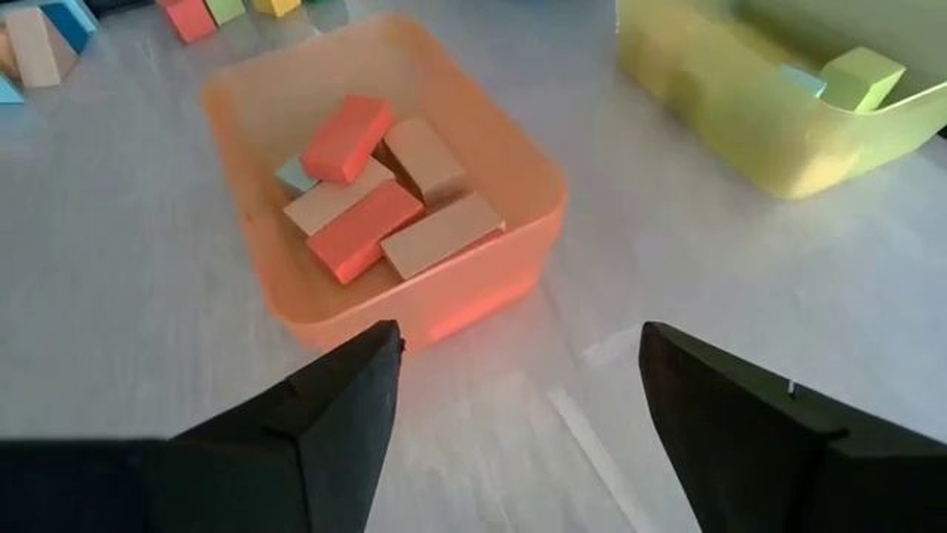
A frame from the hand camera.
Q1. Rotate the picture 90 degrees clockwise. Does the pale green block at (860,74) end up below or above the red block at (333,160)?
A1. below

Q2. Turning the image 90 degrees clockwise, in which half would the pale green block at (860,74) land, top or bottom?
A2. bottom

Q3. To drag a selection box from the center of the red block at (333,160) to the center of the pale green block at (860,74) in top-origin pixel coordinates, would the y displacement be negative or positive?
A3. negative

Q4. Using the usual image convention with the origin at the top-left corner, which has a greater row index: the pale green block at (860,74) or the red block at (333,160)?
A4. the red block

